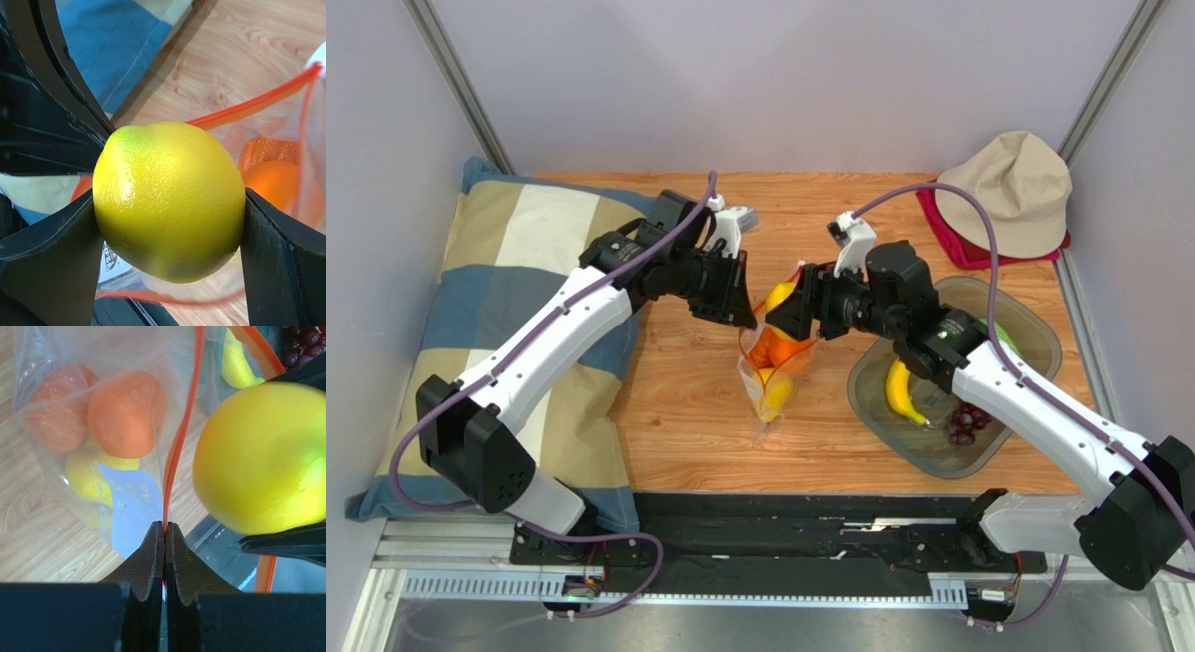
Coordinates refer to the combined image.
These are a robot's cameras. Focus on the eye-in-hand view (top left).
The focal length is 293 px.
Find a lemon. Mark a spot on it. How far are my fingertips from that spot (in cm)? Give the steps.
Where the fingertips would meet: at (168, 195), depth ≈ 14.9 cm
Lemon: at (169, 197), depth ≈ 10.3 cm
Forward = object depth - fingertip depth = 10.3 - 14.9 = -4.6 cm
Right of the fingertips ≈ 0.1 cm
Down from the fingertips ≈ -0.5 cm
Total distance = √(forward² + right² + down²) = √((-4.6)² + 0.1² + (-0.5)²) = 4.6 cm
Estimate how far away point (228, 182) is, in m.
0.113
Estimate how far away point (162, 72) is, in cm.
47.1
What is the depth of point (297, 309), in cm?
7.2
